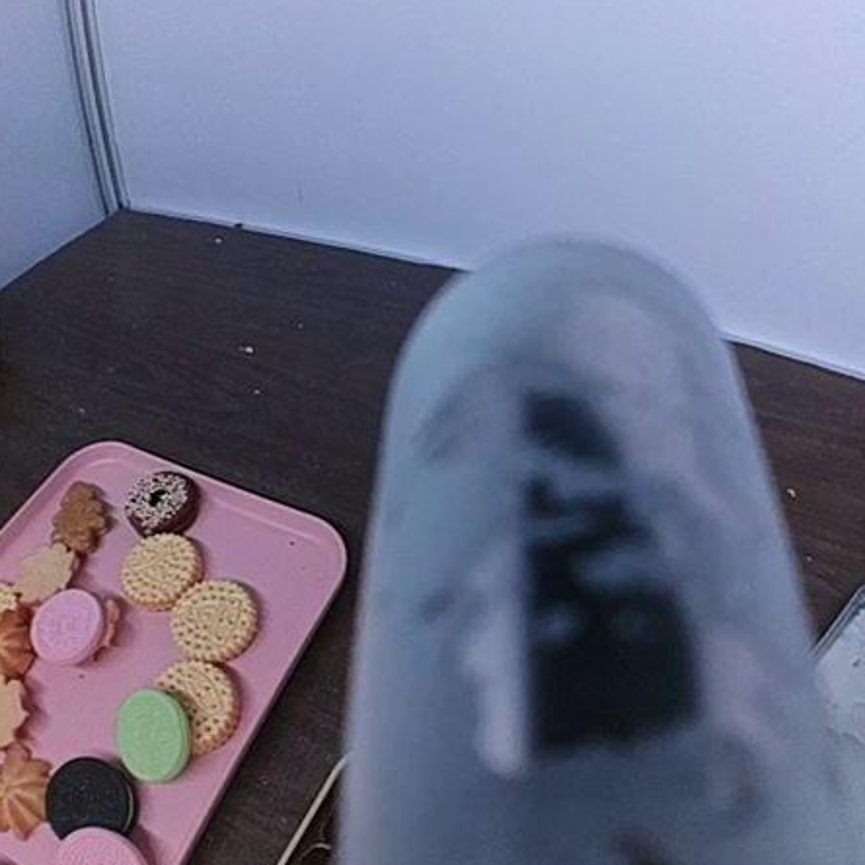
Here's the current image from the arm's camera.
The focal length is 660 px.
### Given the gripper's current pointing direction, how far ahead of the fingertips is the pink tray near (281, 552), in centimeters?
22.4 cm.

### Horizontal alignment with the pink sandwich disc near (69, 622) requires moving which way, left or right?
Left.

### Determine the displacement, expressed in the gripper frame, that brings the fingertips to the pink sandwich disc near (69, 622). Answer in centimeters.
23.9 cm left, 11.6 cm down, 14.4 cm forward.

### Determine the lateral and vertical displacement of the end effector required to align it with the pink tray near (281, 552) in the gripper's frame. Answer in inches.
5.6 in left, 4.6 in down.

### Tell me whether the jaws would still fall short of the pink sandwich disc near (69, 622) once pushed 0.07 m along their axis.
Yes.

